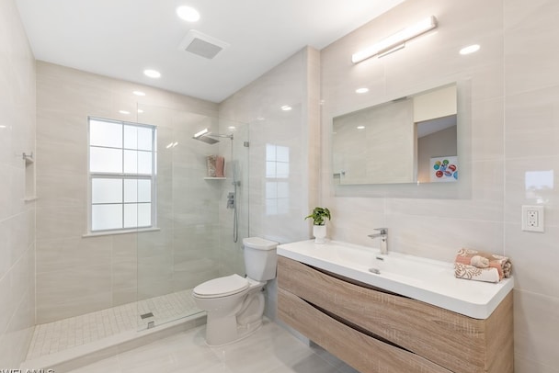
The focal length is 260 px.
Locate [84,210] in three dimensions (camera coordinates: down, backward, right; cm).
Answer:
(25, -269, -200)

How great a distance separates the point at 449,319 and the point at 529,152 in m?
0.89

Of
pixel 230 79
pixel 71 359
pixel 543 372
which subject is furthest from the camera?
pixel 230 79

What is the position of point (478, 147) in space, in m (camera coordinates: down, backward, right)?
(-0.21, -1.37, 1.07)

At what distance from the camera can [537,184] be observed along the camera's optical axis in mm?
1187

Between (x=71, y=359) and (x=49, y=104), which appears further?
(x=49, y=104)

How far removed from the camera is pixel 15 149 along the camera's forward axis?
1.71m

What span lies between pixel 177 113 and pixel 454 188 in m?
2.39

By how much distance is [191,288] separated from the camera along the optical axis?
2662 mm

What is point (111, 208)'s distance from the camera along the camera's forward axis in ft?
9.47

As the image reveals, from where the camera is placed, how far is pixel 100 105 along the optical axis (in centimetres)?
279

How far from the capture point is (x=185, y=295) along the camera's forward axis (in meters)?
2.60

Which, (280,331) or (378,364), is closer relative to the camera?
(378,364)

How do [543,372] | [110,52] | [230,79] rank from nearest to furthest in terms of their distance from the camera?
[543,372] → [110,52] → [230,79]

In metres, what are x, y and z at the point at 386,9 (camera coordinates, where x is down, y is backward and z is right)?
(-1.22, -1.78, 0.74)

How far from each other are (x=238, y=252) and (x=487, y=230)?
221 cm

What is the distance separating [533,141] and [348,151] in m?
1.05

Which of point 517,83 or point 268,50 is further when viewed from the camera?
point 268,50

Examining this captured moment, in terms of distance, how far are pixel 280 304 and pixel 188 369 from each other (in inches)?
32.4

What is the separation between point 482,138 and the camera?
53.2 inches

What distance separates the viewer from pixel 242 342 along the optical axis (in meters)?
2.21

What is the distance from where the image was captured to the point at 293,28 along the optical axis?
1.99 metres

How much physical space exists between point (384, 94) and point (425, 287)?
129 centimetres
